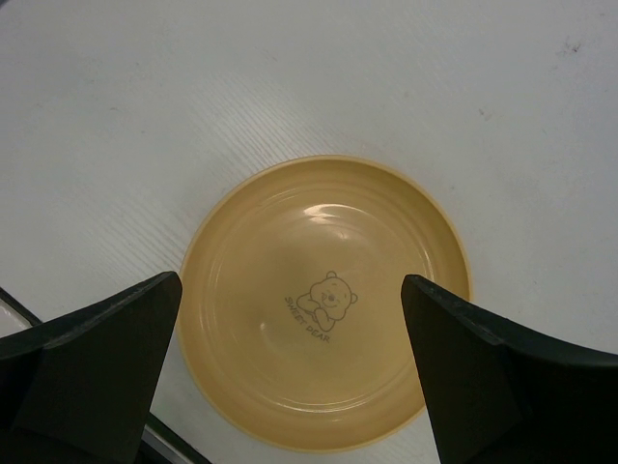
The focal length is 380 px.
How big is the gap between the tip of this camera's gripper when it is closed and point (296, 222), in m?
0.113

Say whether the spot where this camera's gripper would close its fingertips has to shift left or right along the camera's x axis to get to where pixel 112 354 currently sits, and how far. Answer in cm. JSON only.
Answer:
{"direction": "left", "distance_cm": 4.5}

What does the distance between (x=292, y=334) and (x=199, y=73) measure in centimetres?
18.8

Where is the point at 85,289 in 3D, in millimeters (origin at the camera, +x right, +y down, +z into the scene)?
(-146, 34, 248)

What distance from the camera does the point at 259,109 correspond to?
0.838ft

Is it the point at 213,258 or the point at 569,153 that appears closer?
the point at 213,258

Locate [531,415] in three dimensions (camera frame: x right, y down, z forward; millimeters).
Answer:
(40, 31, 66)

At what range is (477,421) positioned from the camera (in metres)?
0.086

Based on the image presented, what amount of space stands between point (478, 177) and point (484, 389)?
0.230 metres

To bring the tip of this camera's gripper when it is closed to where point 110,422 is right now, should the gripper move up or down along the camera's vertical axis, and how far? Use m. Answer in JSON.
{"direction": "down", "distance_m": 0.031}

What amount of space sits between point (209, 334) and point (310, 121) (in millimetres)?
160

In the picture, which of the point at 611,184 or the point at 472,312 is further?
the point at 611,184

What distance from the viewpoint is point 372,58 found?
0.264m

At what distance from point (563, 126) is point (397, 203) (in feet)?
0.496

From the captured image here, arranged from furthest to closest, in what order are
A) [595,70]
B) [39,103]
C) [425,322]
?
[595,70], [39,103], [425,322]

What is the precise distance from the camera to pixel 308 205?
25.9 cm

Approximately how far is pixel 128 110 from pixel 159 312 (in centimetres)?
17.1

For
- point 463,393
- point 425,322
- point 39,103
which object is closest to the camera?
point 463,393

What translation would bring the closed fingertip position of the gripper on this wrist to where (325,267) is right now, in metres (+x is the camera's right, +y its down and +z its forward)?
(0.020, 0.003, 0.116)

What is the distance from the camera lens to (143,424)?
118 mm

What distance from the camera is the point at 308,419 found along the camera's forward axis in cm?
26.4

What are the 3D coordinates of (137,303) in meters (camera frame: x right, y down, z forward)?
(-0.050, 0.019, 0.112)

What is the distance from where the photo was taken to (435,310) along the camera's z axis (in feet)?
0.374

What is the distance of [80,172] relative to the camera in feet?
0.797

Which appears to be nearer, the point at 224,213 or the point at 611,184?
the point at 224,213

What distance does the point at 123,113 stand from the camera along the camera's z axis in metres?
0.244

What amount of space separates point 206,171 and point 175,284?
126 mm
